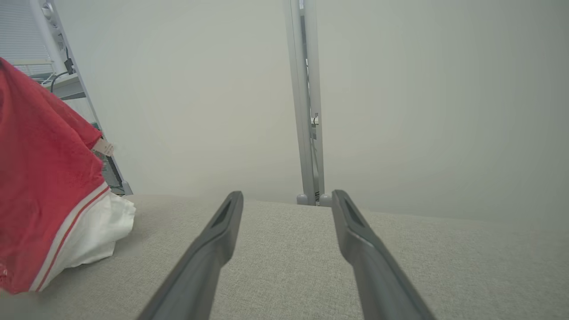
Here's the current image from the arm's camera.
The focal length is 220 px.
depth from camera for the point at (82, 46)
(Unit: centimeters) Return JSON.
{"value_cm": 84}
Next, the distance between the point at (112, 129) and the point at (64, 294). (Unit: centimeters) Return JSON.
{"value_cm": 90}
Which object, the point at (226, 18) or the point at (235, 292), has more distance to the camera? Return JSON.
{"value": "point at (226, 18)"}
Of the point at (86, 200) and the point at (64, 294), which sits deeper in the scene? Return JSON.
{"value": "point at (86, 200)"}
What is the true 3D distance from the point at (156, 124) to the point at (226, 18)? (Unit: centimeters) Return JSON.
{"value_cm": 49}
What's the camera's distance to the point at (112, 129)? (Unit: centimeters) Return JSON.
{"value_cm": 96}
